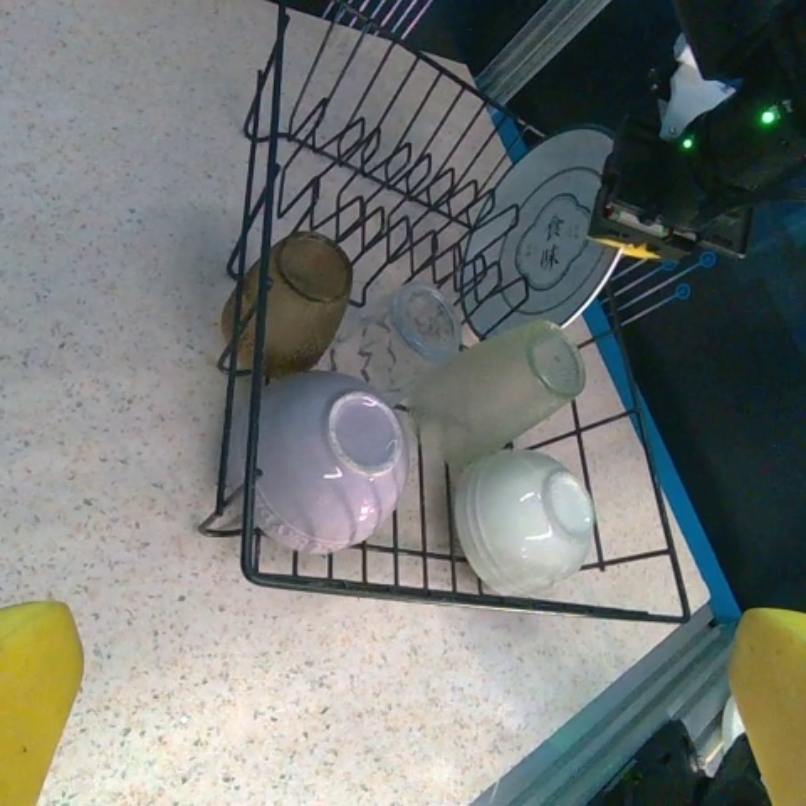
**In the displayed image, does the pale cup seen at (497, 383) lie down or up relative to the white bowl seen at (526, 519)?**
up

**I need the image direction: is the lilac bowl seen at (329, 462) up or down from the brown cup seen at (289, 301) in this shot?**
down

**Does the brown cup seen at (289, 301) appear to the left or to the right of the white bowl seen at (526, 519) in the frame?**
left

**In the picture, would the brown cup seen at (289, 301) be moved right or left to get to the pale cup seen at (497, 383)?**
right

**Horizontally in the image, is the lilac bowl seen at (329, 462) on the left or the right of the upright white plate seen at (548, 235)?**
left

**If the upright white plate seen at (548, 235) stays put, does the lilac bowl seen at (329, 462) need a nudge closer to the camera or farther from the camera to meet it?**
farther

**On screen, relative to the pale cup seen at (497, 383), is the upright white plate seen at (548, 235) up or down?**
up

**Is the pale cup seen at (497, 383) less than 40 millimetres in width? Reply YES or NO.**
NO

